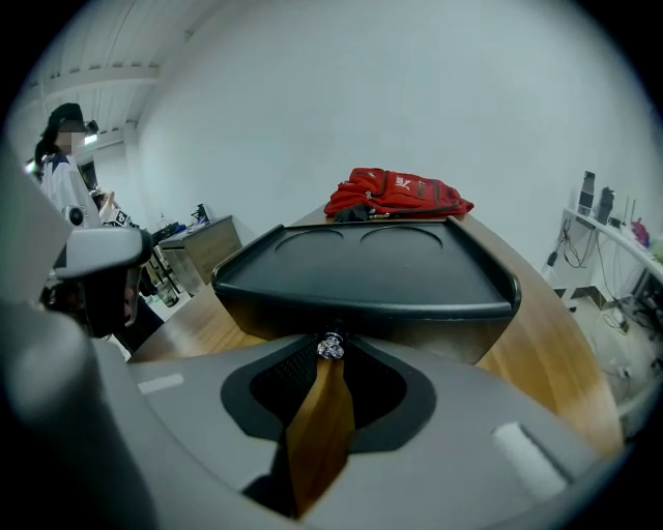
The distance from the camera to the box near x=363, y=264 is 13 cm.
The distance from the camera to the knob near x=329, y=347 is 10 cm.
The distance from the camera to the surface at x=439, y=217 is 39 cm.
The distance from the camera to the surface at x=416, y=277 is 10 cm.
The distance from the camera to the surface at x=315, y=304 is 11 cm.
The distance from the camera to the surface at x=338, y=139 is 66 cm.
